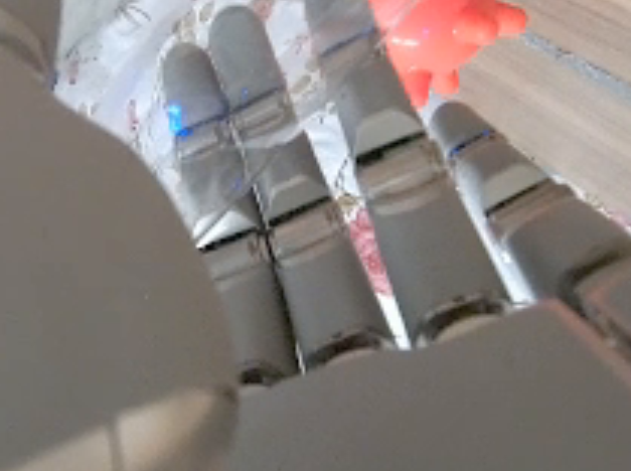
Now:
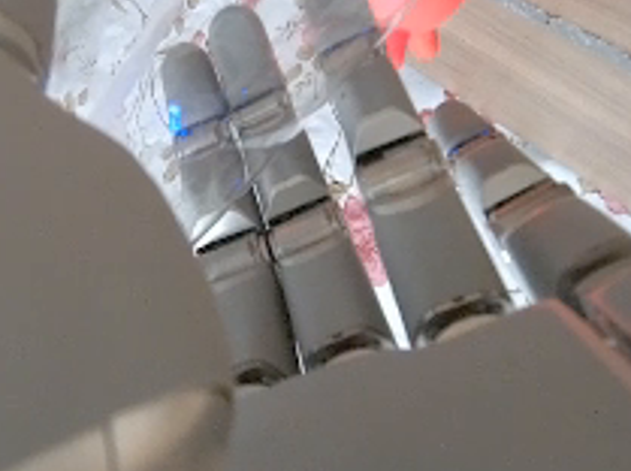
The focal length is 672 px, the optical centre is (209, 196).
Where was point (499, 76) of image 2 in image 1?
[509, 98]
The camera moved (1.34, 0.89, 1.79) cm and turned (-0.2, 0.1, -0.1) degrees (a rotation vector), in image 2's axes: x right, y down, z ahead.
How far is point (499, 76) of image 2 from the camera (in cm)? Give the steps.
Match in image 1: (509, 98)
Lens distortion: small, but non-square pixels can throw off triangulation
Depth ≈ 40.9 cm
